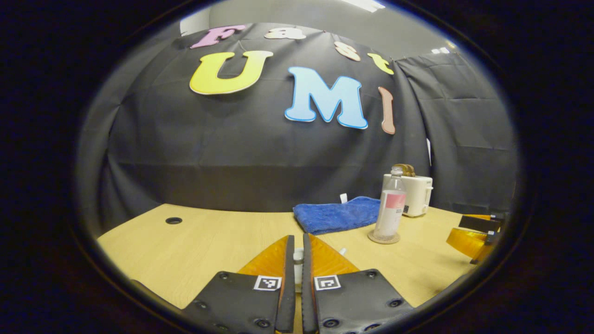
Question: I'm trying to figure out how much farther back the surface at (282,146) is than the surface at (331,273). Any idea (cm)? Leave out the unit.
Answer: 46.2

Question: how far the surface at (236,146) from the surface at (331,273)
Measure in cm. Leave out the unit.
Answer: 50.9

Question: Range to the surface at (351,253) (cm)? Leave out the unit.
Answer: 26.9

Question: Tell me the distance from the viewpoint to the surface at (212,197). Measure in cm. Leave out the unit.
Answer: 47.7

